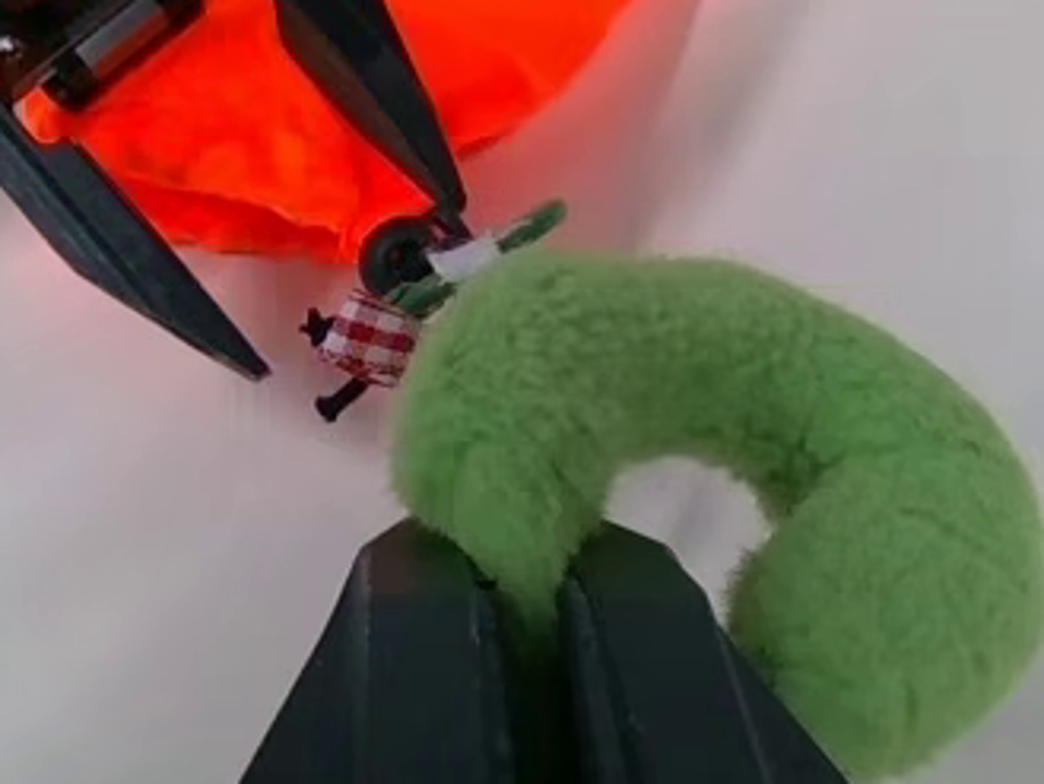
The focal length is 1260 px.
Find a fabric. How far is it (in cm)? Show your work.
Pixel: (893, 607)
Opposite edges: (424, 349), (1041, 633)
Span in the image = sqrt((1041 - 424)^2 + (633 - 349)^2) = 679 px
Actual span ≈ 4.8 cm
Distance from the camera = focal length * actual span / span in the image = 1260 * 4.8 / 679 = 8.9 cm
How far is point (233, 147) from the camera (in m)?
0.240
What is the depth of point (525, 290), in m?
0.089
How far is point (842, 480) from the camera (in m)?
0.090
